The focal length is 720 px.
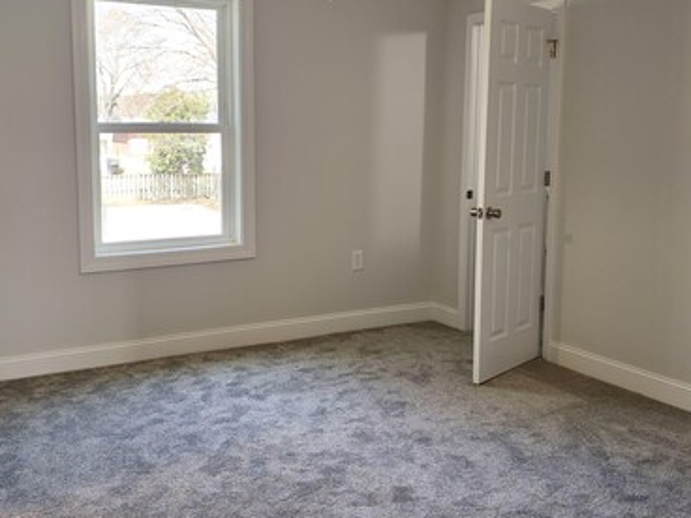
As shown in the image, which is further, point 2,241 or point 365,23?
point 365,23

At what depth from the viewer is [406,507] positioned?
2719 mm

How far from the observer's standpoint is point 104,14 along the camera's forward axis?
156 inches

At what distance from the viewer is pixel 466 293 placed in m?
5.04

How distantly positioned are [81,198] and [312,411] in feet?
5.64

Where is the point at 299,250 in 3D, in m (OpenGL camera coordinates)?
(-0.30, 0.06, -4.73)

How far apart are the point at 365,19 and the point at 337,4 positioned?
0.23 m

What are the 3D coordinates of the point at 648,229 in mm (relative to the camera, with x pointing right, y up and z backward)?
(1574, 158, -3831)

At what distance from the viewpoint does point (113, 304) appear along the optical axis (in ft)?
13.6

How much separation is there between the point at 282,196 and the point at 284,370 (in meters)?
1.13

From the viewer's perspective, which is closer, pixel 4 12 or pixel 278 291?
pixel 4 12

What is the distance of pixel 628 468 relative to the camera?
3.08 m

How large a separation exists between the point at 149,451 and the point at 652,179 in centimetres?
279

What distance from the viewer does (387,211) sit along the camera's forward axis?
5.05 meters

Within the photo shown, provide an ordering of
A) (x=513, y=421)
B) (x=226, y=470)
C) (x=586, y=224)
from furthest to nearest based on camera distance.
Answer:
1. (x=586, y=224)
2. (x=513, y=421)
3. (x=226, y=470)

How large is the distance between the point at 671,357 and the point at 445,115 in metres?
2.21

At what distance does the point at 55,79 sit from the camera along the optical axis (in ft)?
12.4

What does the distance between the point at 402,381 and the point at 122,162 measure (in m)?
2.01

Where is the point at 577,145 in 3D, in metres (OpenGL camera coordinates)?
(1.32, 0.65, -4.13)

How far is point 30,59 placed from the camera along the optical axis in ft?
12.1

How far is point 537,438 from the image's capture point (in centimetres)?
334

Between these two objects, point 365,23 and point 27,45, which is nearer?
point 27,45

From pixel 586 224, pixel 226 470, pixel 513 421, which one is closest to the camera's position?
pixel 226 470
